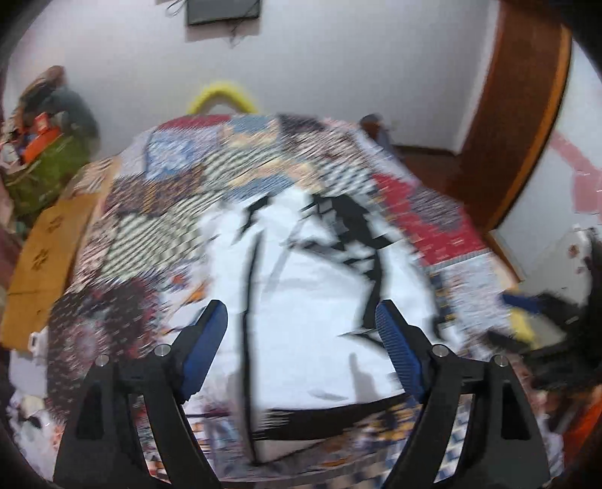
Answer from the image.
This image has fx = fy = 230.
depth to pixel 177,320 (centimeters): 23.3
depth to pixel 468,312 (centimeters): 26.6
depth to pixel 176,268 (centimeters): 29.1
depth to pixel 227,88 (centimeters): 109.2
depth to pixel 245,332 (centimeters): 21.0
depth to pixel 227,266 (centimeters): 26.7
